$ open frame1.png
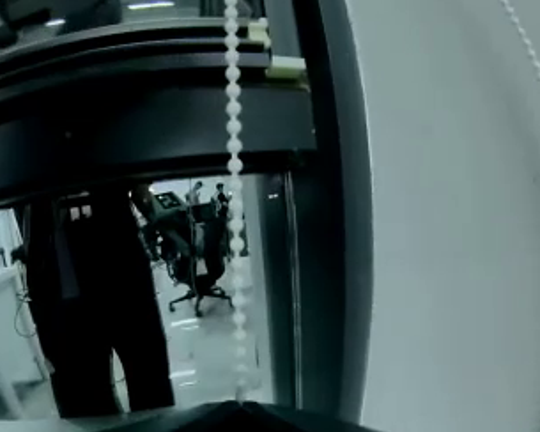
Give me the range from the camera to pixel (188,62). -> 0.215 m
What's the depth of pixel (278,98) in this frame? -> 0.256 m
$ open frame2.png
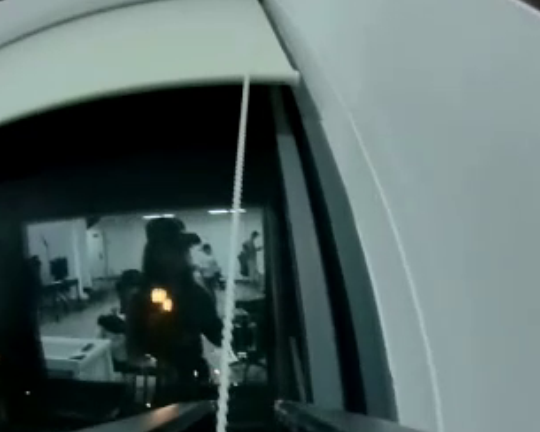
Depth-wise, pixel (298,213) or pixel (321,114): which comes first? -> pixel (298,213)
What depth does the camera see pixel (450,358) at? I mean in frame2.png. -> 0.147 m
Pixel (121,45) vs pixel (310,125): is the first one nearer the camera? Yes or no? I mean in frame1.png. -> yes
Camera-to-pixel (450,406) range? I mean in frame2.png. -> 0.136 m
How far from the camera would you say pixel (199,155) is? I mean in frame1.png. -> 0.234 m
